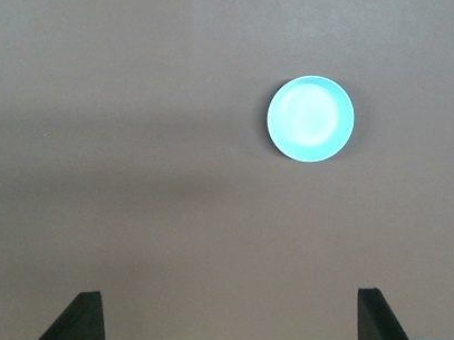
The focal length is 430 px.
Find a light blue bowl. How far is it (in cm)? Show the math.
Position in the image: (309, 116)
Opposite edges: (267, 118), (354, 118)
Size in pixels = 354 − 267 = 87 px
Actual size ≈ 12.4 cm
Depth = focal length × actual size ÷ size in pixels = 430 × 12.4 ÷ 87 = 61.3 cm
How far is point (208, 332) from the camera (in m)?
0.715
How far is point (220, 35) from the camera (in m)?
0.618
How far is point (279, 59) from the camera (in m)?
0.625
